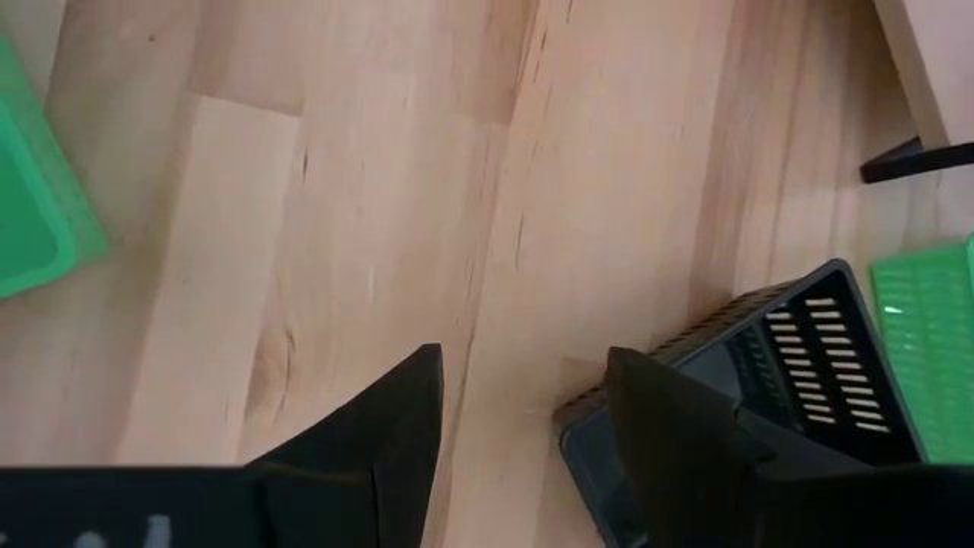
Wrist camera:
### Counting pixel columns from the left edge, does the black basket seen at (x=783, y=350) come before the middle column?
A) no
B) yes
A) no

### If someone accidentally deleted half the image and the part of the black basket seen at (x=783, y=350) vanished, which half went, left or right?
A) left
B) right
B) right

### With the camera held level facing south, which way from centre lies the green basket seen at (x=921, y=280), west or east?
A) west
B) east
A) west

